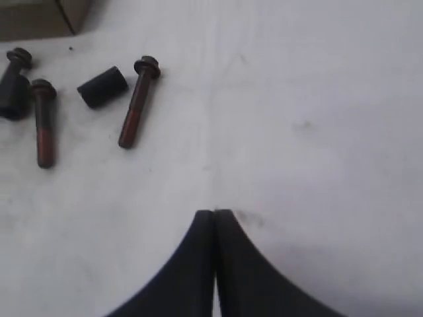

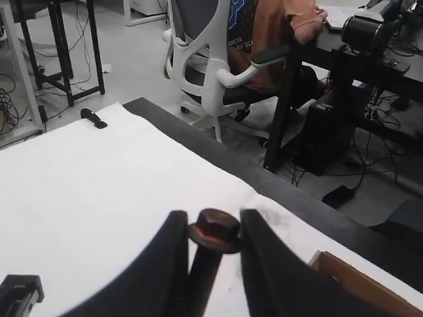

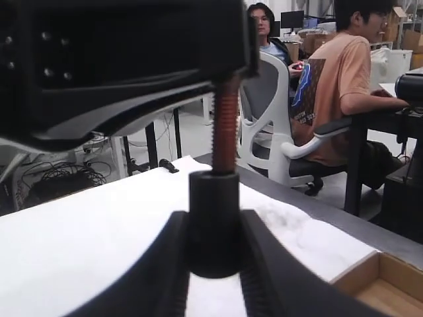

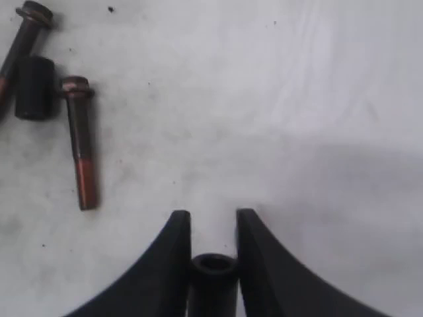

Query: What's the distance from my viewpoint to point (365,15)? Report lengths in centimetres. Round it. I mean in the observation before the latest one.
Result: Somewhere near 149cm.
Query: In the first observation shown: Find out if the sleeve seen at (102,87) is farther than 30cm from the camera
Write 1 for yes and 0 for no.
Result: 0
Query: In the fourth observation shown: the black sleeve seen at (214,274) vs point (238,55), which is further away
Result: Point (238,55) lies farther out.
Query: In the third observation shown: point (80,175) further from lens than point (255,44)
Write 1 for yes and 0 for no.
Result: 1
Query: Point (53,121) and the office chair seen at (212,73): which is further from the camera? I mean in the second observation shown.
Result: Looks like point (53,121).
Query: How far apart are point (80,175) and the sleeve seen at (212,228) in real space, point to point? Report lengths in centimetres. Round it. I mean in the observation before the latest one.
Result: The distance is about 222cm.
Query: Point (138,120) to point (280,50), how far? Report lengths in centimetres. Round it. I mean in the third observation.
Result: It's about 226cm.
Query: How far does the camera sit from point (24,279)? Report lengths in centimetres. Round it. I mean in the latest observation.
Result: Looks like 18cm.
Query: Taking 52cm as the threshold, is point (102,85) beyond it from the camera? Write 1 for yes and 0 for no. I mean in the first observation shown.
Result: 0
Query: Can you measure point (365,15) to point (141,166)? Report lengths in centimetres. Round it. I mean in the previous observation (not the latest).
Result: It's about 179cm.
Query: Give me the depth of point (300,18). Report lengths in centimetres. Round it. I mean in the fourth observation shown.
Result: 20cm, roughly.
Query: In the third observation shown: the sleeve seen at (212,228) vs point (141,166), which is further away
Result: Point (141,166) is the farther one.
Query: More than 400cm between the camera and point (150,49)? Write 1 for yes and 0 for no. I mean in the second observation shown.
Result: 0
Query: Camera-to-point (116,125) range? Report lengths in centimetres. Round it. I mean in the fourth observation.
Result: 19cm, roughly.
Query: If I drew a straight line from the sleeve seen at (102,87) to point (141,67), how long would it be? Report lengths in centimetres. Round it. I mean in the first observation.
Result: Around 3cm, point to point.
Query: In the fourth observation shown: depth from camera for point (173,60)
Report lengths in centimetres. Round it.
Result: Approximately 20cm.
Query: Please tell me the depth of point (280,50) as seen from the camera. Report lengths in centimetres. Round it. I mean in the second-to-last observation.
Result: Roughly 224cm from the viewpoint.
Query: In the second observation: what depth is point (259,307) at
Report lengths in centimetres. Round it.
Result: 9cm.
